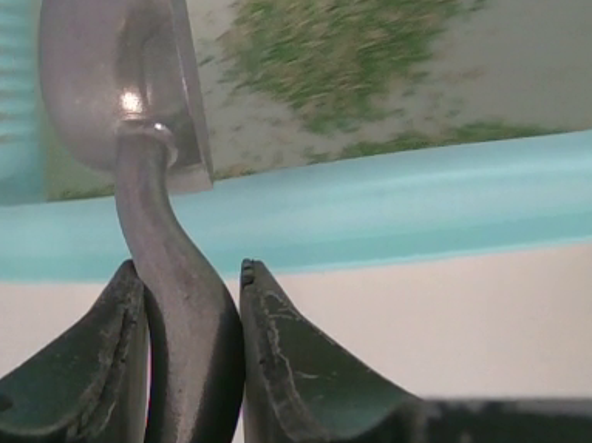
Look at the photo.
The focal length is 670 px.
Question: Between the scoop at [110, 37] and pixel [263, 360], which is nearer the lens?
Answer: Pixel [263, 360] is closer.

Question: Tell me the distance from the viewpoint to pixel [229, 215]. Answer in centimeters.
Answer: Roughly 28.2cm from the viewpoint.

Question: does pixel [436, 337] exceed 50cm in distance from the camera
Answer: No

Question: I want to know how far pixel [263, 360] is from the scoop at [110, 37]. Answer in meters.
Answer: approx 0.098m

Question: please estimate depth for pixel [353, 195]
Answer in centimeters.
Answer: About 26.5cm.

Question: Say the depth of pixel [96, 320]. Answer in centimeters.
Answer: Approximately 10.2cm.

